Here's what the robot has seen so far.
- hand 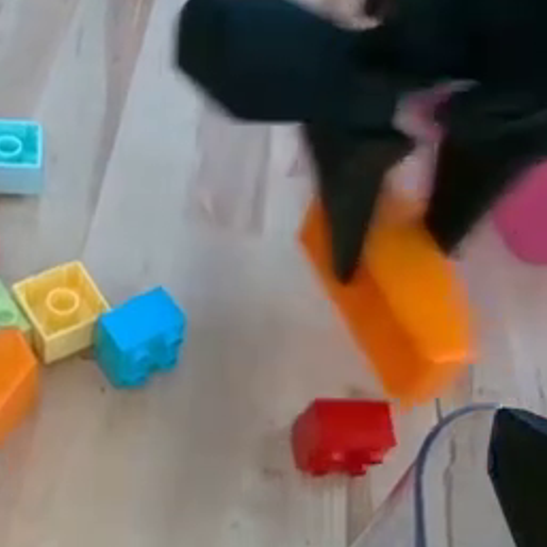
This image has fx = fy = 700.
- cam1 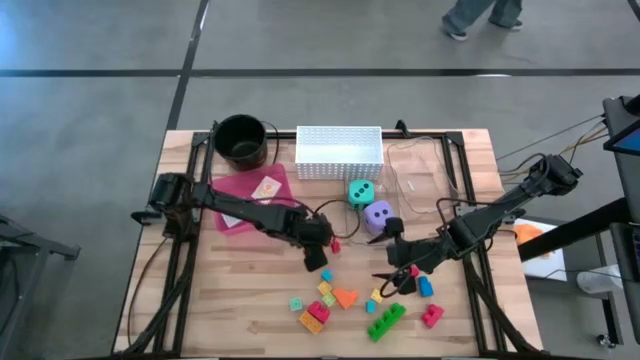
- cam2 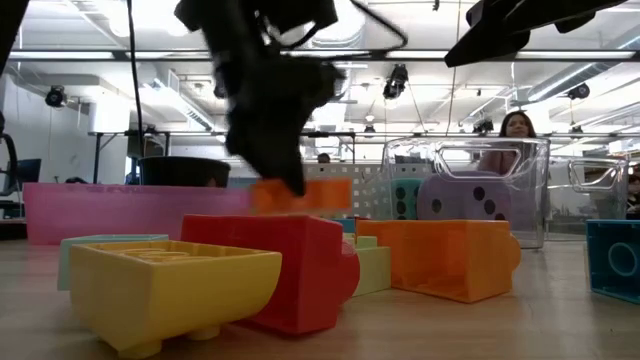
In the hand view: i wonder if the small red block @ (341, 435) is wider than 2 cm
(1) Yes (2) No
1
